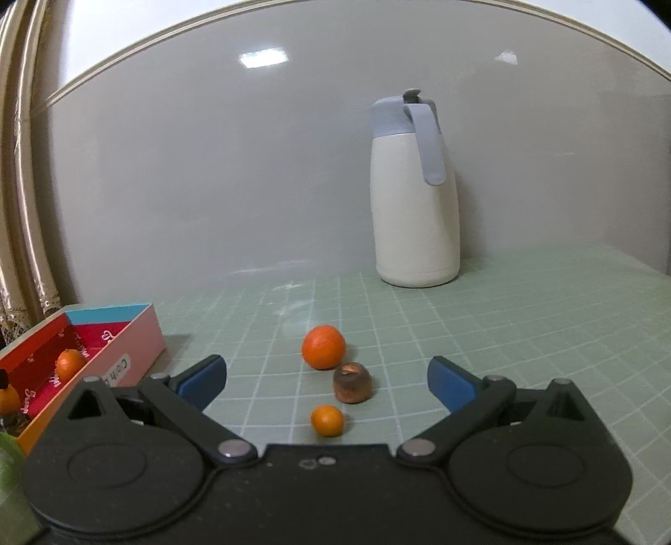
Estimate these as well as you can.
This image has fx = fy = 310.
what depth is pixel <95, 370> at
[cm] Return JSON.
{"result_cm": 19.7}
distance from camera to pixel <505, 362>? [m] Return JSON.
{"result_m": 0.230}
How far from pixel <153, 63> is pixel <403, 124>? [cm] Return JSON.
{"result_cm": 51.2}
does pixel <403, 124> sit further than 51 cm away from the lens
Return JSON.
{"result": false}
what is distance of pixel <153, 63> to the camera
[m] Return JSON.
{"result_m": 0.433}
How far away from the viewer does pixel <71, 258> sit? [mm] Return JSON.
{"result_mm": 571}
